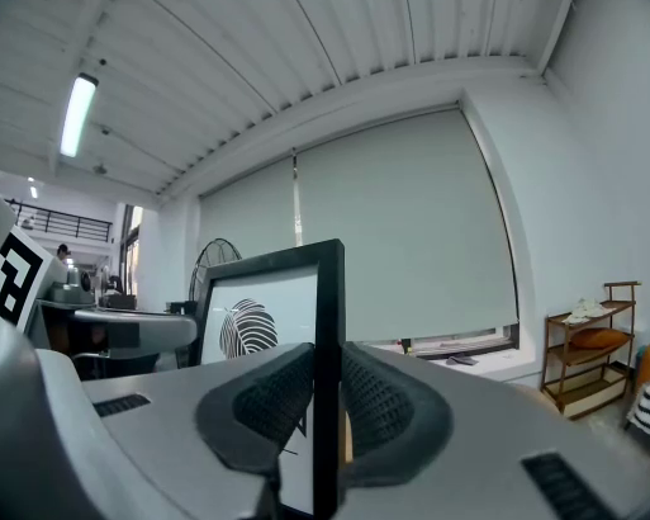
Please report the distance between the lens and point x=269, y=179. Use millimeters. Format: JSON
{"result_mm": 2345}

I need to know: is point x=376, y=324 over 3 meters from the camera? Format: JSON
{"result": false}

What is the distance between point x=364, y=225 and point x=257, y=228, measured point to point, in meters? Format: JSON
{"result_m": 1.353}

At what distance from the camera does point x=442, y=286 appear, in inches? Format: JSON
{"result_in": 59.5}

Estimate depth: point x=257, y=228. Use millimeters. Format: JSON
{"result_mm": 2355}

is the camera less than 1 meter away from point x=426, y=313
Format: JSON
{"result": false}

